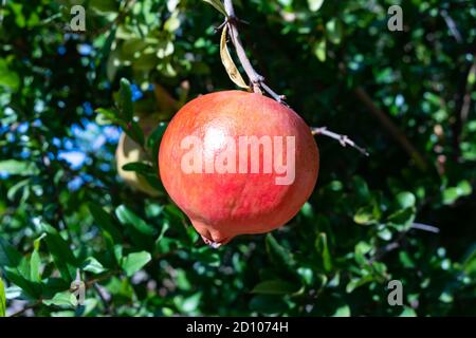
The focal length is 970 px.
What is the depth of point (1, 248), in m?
0.670
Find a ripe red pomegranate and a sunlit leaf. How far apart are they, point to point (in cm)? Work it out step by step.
Ripe red pomegranate: at (231, 175), depth ~ 54.1 cm
Sunlit leaf: at (230, 61), depth ~ 56.7 cm
Difference across the image ~ 6.6 cm
Depth difference = 56.7 - 54.1 = 2.6 cm
Distance = sqrt(difference across the image**2 + depth difference**2) = sqrt(6.6**2 + 2.6**2) = 7.1 cm
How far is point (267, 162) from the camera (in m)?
0.543
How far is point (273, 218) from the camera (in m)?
0.555
